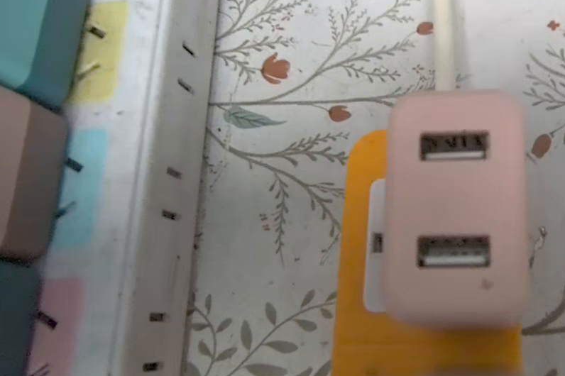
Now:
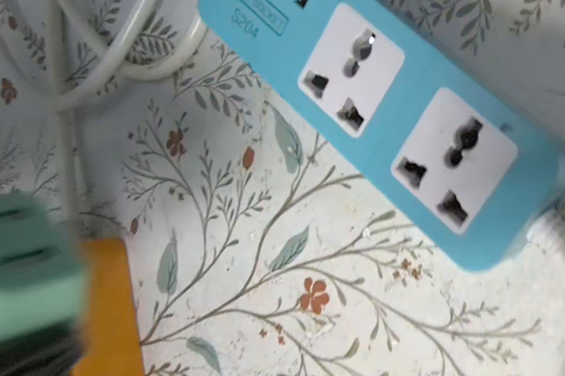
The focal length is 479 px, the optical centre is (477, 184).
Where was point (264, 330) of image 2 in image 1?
out of view
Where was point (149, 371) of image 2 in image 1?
out of view
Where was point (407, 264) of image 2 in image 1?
out of view
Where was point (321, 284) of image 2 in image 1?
out of view
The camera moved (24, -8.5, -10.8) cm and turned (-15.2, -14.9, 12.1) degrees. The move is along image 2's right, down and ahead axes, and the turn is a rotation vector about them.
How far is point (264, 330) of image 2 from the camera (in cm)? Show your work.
Same point in image 1: out of view, so can't triangulate
Estimated depth ≈ 22.6 cm
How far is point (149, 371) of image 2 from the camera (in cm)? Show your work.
Same point in image 1: out of view, so can't triangulate
Estimated depth ≈ 25.4 cm
